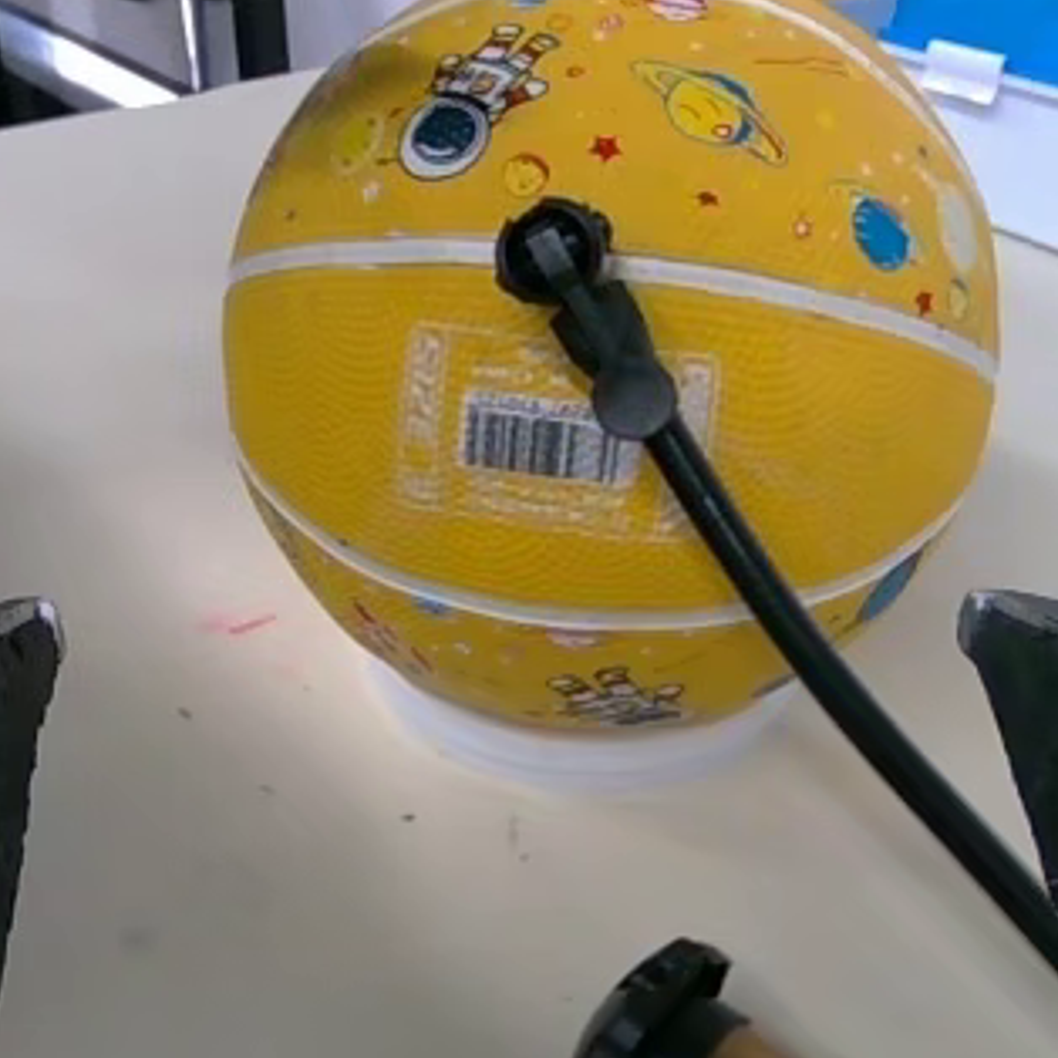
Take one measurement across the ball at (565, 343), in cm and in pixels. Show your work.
True size ≈ 14.9 cm
Opposite edges: (227, 343), (995, 343)
Size in pixels = 995 - 227 = 768 px
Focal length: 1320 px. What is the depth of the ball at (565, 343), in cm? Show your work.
Depth = focal length × true size / size in pixels = 1320 × 14.9 / 768 = 25.6 cm
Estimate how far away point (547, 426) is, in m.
0.228
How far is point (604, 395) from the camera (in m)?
0.215
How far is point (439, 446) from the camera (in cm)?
23.7
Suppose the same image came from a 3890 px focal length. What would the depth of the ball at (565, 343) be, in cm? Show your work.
Depth = focal length × true size / size in pixels = 3890 × 14.9 / 768 = 75.5 cm
